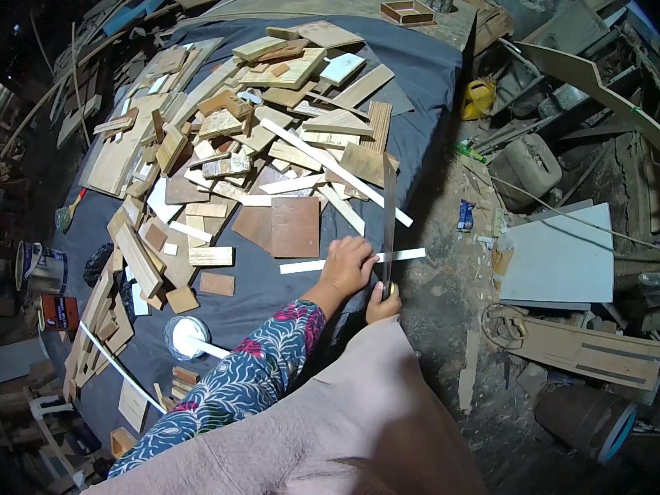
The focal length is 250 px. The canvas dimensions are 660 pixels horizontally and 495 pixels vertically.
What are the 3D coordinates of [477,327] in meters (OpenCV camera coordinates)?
(0.749, 0.405, 1.091)

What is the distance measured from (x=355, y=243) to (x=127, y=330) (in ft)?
2.004

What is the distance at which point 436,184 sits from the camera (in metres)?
1.234

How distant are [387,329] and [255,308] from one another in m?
0.256

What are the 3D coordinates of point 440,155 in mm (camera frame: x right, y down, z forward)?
(600, -502, 1220)

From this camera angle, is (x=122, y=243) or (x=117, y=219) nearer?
(x=122, y=243)

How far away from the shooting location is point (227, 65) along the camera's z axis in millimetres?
550

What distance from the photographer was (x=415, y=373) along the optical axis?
1.200 feet

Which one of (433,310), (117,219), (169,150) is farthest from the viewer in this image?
(433,310)

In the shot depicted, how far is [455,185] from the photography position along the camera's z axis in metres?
1.224

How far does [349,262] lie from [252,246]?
7.96 inches

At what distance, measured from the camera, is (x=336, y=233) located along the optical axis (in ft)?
1.559

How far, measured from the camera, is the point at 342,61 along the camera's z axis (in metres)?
0.520

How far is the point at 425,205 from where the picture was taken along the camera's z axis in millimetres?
1230

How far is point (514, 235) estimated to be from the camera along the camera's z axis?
3.399 ft

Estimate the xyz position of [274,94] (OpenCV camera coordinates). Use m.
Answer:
(-0.131, -0.358, 0.505)

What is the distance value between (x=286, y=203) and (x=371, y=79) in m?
0.379

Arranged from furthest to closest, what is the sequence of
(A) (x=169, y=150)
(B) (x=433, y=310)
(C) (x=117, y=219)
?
(B) (x=433, y=310) > (C) (x=117, y=219) > (A) (x=169, y=150)

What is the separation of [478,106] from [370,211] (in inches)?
50.93

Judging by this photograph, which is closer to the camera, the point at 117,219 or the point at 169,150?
the point at 169,150

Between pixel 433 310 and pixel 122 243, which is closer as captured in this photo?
pixel 122 243

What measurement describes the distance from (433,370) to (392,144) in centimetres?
108.1

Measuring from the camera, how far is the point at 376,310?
47.9cm
